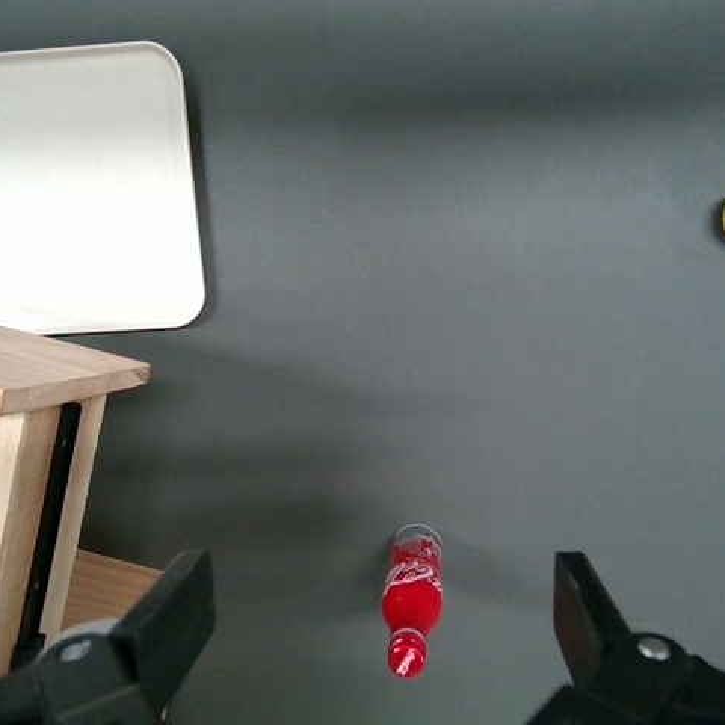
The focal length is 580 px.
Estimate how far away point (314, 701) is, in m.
0.638
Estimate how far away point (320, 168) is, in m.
0.560
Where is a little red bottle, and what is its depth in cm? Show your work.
Location: (410, 620)
Edges: (381, 601), (441, 601)
Span in pixels = 441 − 381 = 60 px
Physical span ≈ 5.2 cm
Distance from the camera = focal length × physical span ÷ span in pixels = 580 × 5.2 ÷ 60 = 50.3 cm
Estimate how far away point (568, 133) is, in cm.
54.7
